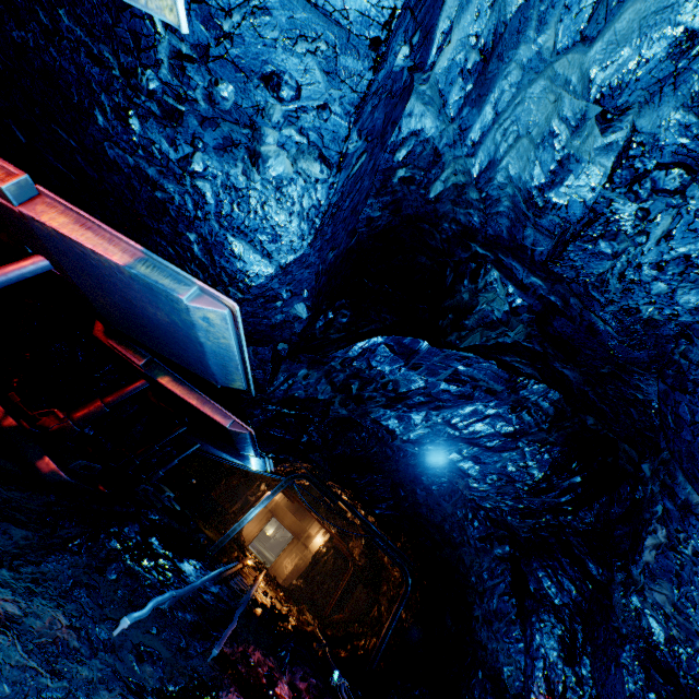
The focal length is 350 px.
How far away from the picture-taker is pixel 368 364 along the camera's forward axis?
4.43m

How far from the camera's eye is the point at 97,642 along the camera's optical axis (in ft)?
9.02

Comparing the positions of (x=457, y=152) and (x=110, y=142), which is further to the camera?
(x=457, y=152)

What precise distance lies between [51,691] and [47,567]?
1206 mm

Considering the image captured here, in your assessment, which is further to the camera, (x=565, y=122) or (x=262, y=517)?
(x=262, y=517)

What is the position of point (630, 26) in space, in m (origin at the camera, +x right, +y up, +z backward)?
(1.32, 1.51, -1.64)

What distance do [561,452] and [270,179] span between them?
13.3 ft

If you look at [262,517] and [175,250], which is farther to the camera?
[262,517]

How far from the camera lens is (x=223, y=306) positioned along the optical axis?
263 centimetres

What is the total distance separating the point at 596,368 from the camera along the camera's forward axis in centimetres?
339

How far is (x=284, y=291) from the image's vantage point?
282 cm

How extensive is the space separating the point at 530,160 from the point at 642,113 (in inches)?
25.4

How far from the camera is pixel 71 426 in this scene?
17.5 feet

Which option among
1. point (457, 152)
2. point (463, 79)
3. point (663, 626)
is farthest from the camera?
point (663, 626)

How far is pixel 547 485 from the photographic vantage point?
12.8 feet

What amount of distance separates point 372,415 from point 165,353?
256cm

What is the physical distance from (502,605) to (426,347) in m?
5.69

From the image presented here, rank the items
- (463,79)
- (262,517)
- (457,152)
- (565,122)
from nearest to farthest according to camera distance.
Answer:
(463,79), (565,122), (457,152), (262,517)

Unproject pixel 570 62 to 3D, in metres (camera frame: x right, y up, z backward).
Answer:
(1.21, 1.56, -1.91)

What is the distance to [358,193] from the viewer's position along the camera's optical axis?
98.0 inches

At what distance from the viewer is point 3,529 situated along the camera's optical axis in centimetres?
288

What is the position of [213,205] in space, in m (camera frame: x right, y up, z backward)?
(-0.87, 0.91, -2.22)

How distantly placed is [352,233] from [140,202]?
177 centimetres
